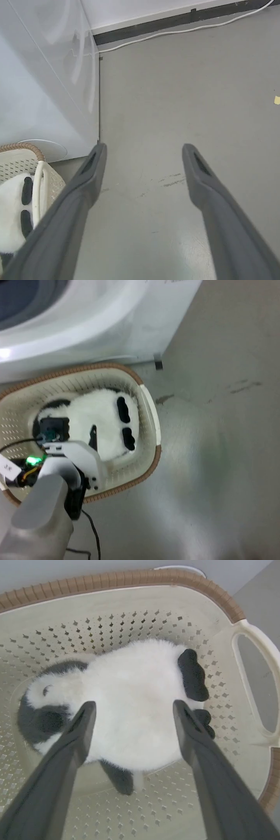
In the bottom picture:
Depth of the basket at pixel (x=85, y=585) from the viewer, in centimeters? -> 18.1 cm.
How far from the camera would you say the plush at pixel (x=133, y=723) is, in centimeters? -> 19.5 cm.
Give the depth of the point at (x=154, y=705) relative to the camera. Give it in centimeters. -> 20.0 cm.
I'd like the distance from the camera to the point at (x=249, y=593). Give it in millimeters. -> 368 mm.
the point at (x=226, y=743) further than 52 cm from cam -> No.
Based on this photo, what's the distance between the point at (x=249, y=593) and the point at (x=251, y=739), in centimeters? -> 31.6 cm.
